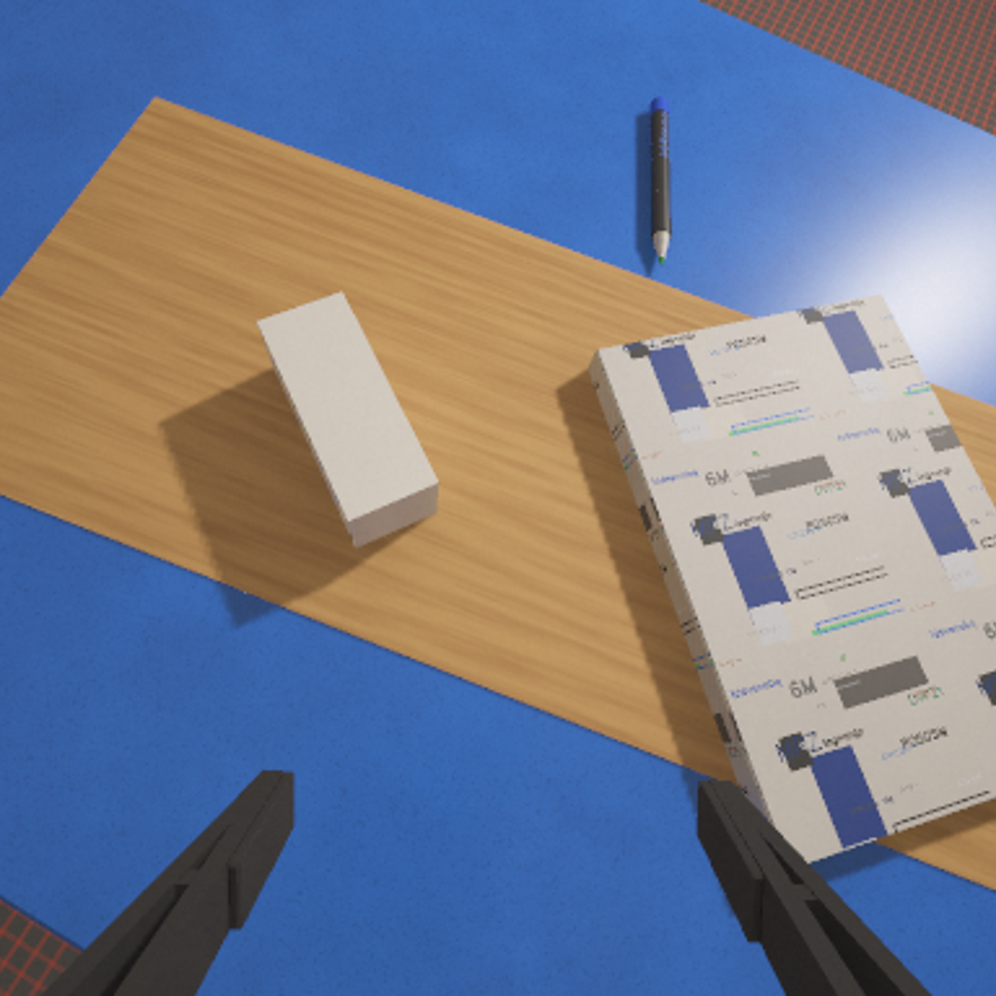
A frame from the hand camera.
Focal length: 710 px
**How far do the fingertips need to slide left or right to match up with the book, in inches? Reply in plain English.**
The off-center distance of the book from the gripper centerline is 5.3 inches to the right.

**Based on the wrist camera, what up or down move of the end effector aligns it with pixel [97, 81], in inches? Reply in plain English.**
In the wrist view, the vertical jog that puts the tool tip in line with pixel [97, 81] is 9.1 inches up.

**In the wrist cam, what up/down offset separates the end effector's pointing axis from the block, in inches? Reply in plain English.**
The up/down offset of the block from the tool axis, in the tool frame, is 2.6 inches up.

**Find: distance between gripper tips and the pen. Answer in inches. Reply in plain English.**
From the end effector fingertips to the pen it is 12.7 inches.

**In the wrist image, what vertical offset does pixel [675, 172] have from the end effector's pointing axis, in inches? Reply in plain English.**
To bring the jaws onto pixel [675, 172] vertically in the wrist view, the gripper should travel 7.6 inches up.

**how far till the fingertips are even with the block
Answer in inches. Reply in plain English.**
To be level with the block, the gripper must still advance 5.8 inches.

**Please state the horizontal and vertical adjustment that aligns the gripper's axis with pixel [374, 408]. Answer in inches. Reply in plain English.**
Before approaching pixel [374, 408], the arm must first move 1.8 inches to the left and 2.7 inches up.

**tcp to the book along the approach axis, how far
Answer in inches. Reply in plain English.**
Only counting the approach direction, the book is forward of the fingertip plane by 6.4 inches.

